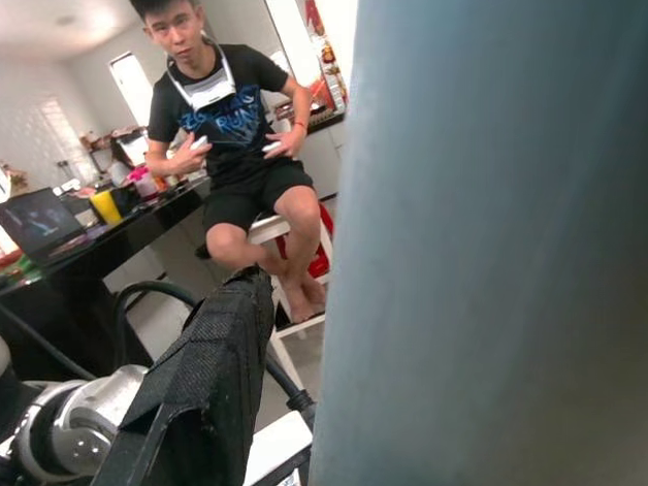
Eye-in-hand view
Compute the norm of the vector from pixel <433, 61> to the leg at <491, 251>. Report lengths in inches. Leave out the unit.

1.0

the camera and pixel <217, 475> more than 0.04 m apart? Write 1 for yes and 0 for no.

1

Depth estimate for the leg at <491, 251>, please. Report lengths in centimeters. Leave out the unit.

5.2

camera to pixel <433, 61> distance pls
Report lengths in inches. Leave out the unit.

2.1

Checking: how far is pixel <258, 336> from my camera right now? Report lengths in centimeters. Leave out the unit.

9.1

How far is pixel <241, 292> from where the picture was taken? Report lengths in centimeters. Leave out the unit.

9.1

